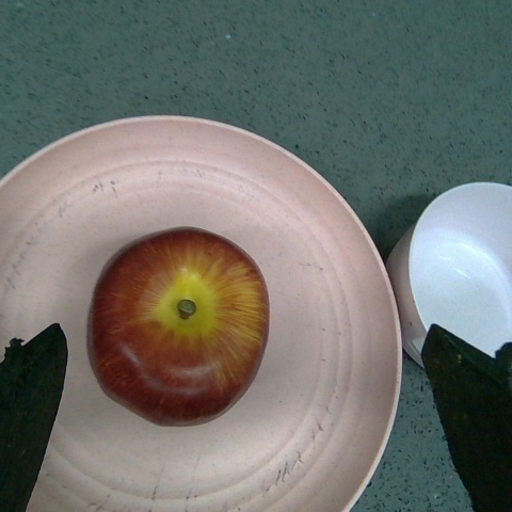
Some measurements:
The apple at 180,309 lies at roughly 0.151 m from the camera.
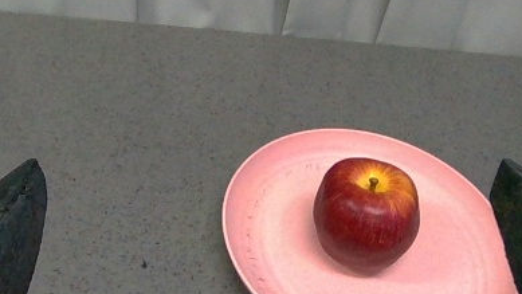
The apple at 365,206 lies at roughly 0.371 m from the camera.
